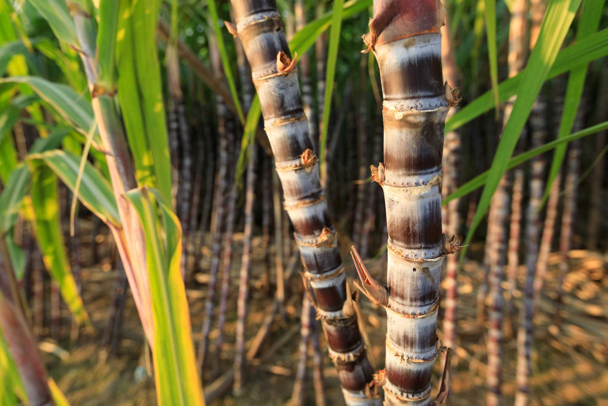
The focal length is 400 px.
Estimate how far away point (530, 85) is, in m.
0.347
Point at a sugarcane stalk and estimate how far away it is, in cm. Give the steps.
Pixel: (533, 228)
Edge pixels: (524, 405), (542, 3)
Span in the image = √((542 − 524)² + (405 − 3)²) = 402 px
Actual span ≈ 91.7 cm
Depth = focal length × actual span / span in the image = 400 × 91.7 / 402 = 91.2 cm
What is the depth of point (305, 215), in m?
0.427
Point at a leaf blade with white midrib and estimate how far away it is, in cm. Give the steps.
Pixel: (88, 185)
Edge pixels: (48, 151), (120, 220)
Span in the image = √((120 − 48)² + (220 − 151)²) = 100 px
Actual span ≈ 13.5 cm
Depth = focal length × actual span / span in the image = 400 × 13.5 / 100 = 54.0 cm
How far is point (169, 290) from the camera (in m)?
0.415
